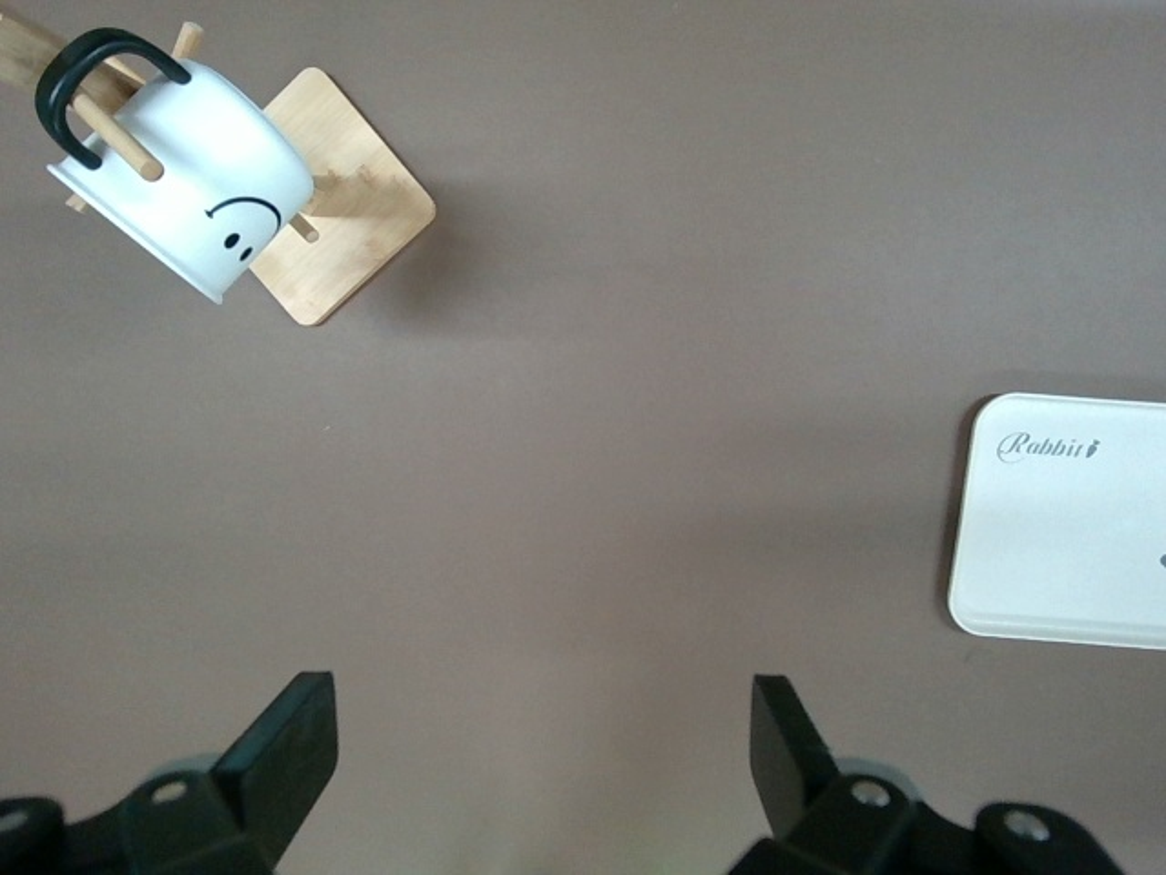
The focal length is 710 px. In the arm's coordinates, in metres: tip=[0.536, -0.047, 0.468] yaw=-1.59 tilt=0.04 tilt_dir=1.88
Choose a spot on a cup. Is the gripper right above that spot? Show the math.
Cup: at (192, 172)
Spot straight below the gripper: (596, 461)
Gap right in the picture ≈ -0.180 m
Gap up in the picture ≈ 0.176 m
Picture right, in the arm's axes = (cos(yaw), sin(yaw)) = (cos(-1.59), sin(-1.59)) = (-0.019, -1.000)
Picture up, in the arm's axes = (-sin(yaw), cos(yaw)) = (1.000, -0.019)
Move = gap right · picture right + gap up · picture up = -0.180 · (-0.019, -1.000) + 0.176 · (1.000, -0.019) = (0.179, 0.177) m
Target = tip + move = (0.536, -0.047) + (0.179, 0.177) = (0.715, 0.130) m
Distance to move = √(0.179² + 0.177²) = 0.252 m
Lined up (within 0.02 m)? 0.252 ≥ 0.02, so no
